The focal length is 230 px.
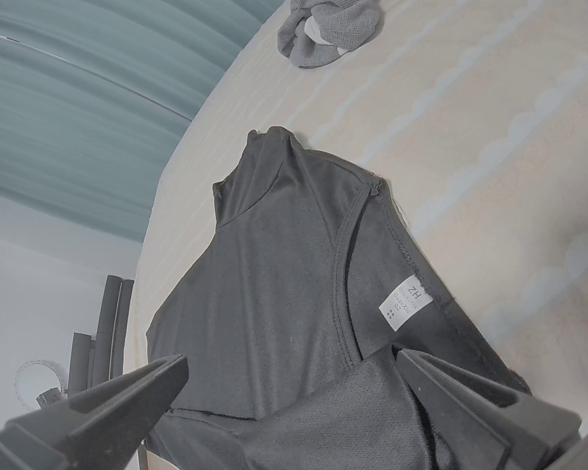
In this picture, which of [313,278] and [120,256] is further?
[120,256]

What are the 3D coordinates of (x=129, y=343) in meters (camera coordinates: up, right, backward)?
(-0.414, -0.628, -0.702)

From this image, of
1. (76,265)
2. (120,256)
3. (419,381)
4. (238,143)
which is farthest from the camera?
(120,256)

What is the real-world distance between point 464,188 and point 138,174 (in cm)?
215.5

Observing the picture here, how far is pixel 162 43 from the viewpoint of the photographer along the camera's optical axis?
3.276 feet

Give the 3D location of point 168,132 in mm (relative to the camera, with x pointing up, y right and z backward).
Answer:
(753, -908, -1467)

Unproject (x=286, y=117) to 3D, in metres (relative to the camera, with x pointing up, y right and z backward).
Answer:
(0.171, -0.010, -0.315)

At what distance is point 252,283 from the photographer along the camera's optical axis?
0.773ft

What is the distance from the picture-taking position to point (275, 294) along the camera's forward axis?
20.6cm

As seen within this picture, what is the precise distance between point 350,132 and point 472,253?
0.506ft

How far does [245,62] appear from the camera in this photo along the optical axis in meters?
0.712

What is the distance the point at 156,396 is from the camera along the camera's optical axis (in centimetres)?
6.3

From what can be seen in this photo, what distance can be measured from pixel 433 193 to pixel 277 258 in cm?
14.2

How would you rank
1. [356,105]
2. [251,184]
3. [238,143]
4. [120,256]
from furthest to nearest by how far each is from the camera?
[120,256] → [238,143] → [251,184] → [356,105]

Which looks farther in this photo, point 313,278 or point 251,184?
point 251,184

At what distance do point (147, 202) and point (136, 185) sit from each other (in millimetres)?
234

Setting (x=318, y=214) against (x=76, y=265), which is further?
(x=76, y=265)

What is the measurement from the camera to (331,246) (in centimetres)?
17.6

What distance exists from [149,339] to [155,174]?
5.501 ft

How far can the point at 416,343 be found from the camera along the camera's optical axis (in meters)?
0.110

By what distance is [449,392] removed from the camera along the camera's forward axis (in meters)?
0.054

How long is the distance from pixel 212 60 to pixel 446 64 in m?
1.506

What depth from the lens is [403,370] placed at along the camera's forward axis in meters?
0.087
